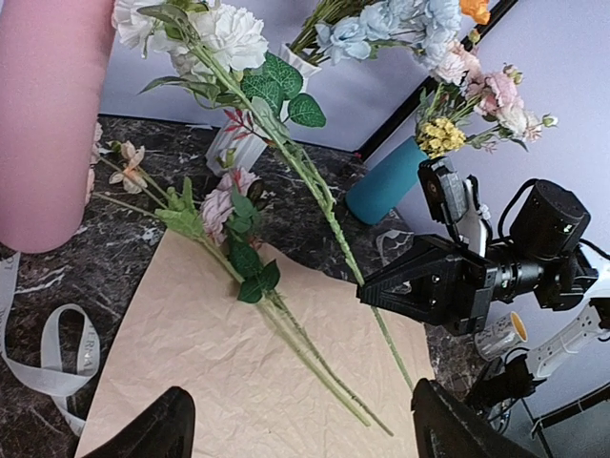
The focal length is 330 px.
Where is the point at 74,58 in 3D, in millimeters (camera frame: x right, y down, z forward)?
(-150, -116, 164)

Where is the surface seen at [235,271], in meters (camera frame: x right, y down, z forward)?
(-0.078, 0.053, 0.414)

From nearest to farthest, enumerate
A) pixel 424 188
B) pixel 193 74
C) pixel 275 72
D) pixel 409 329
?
pixel 193 74 < pixel 275 72 < pixel 424 188 < pixel 409 329

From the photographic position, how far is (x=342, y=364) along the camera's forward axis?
17.27 inches

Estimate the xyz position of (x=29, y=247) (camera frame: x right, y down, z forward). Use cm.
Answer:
(-27.5, 1.8, 25.7)

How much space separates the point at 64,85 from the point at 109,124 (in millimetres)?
322

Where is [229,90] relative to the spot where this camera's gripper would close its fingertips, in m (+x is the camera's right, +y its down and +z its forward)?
(-0.053, -0.158, 0.134)

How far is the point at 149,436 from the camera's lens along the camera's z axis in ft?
0.21

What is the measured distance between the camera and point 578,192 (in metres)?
0.60

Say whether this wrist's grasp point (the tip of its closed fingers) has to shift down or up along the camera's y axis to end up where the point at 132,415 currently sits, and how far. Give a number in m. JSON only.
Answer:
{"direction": "down", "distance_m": 0.117}

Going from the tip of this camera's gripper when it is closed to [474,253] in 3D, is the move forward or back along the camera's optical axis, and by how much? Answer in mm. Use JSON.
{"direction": "forward", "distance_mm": 158}

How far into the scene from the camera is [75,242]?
1.044ft

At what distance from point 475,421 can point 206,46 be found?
0.823 feet

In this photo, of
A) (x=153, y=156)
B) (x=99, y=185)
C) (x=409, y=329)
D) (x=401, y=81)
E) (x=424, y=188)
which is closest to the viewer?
(x=424, y=188)

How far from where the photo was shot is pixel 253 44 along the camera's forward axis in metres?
0.22

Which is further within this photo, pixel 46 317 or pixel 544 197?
pixel 46 317

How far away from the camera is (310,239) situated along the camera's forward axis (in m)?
0.58

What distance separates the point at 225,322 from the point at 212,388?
0.09 metres

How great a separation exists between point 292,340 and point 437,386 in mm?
353

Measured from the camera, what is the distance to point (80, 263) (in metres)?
0.31

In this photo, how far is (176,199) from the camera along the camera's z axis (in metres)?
0.44

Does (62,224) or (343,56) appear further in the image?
(343,56)

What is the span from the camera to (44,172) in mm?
214

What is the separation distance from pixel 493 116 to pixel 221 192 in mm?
545

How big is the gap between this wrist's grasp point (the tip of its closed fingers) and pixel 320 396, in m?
0.34

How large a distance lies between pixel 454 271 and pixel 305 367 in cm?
24.3

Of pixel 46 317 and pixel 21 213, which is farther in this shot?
pixel 46 317
